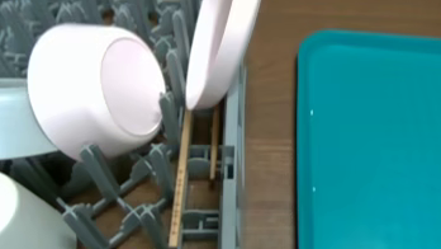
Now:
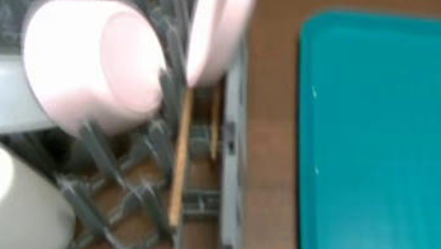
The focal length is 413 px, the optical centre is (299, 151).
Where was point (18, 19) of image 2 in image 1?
[20, 40]
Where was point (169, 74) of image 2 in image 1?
[168, 97]
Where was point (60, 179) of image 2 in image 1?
[62, 203]
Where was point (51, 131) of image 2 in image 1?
[53, 155]
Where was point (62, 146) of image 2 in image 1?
[64, 170]
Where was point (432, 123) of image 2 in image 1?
[428, 141]
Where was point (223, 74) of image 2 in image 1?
[222, 96]
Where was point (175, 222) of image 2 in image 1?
[174, 243]
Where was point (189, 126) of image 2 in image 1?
[188, 147]
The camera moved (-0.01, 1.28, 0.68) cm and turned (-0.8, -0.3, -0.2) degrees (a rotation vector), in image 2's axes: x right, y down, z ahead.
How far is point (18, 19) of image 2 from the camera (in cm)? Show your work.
In image 1: (20, 40)
Lens distortion: too large to triangulate
Depth by eye: about 42.3 cm
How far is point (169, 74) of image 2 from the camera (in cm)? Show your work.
In image 1: (168, 97)
Lens distortion: small
Corrected for the turn = (168, 97) rotated by (0.8, 0.3, 0.2) degrees = (170, 91)
Parallax in y = 91 - 74 = 17 px
Pixels from centre = 91 - 151 = -60 px
Depth = (focal length * move down - pixels from centre * move ahead) / parallax = (413 * 1.28 - (-60) * 0.68) / 17 = (528.64 - (-40.8)) / 17 = 569.44 / 17 = 33.5 cm
